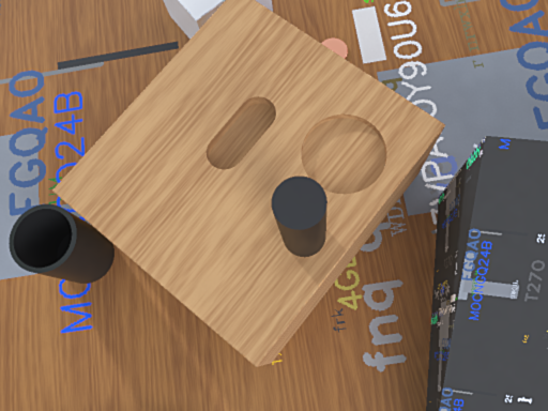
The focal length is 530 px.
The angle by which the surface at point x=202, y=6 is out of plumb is 89 deg.
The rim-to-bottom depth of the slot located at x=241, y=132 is 0.7 cm.
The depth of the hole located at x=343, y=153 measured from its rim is 0.5 cm.
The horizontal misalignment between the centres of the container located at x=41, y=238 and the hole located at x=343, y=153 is 15.5 cm.
